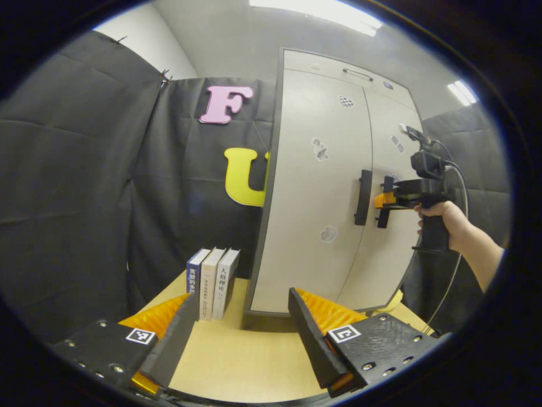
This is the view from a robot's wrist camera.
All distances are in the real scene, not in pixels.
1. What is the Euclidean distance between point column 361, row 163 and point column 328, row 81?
Roughly 29.1 centimeters
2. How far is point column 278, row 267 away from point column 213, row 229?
Roughly 54.3 centimeters
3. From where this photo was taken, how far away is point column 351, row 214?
Roughly 43.3 centimeters
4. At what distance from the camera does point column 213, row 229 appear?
Roughly 88.0 centimeters
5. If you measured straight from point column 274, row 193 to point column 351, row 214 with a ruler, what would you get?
Roughly 20.9 centimeters
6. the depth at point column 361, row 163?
Roughly 42.3 centimeters
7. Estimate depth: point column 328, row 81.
Roughly 40.1 centimeters
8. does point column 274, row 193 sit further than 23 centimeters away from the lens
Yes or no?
Yes
